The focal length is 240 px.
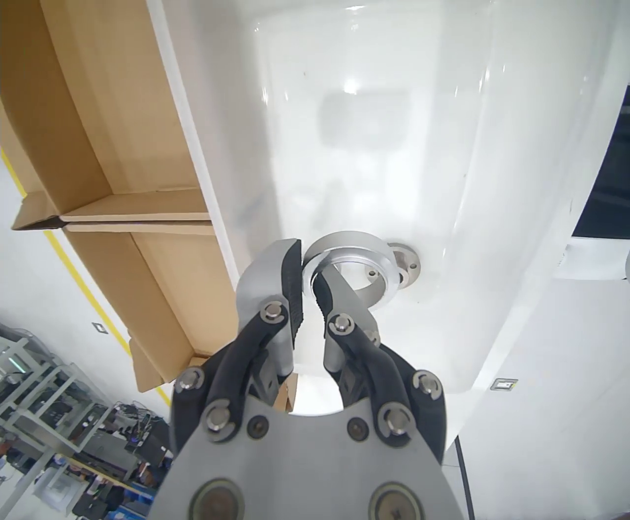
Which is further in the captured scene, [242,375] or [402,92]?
[402,92]

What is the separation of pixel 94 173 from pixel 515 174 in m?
0.428

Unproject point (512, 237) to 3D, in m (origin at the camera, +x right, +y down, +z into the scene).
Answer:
(0.192, -0.024, 0.211)

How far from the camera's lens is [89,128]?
0.789ft

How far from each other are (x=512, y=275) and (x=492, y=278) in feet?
0.060

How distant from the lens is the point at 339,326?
0.284 ft

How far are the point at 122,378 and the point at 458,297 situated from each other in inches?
129.92

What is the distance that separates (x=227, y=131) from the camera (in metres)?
0.154

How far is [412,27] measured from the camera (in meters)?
0.148

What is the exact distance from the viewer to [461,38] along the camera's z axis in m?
0.145

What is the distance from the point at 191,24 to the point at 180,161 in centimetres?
14.6

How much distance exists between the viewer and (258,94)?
0.186m

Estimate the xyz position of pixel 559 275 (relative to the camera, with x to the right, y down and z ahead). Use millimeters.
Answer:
(631, 30, 545)

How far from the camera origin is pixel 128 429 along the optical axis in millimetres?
3143

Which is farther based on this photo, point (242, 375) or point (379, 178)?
point (379, 178)

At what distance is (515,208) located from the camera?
19.7cm

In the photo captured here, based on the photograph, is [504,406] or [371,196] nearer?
[371,196]
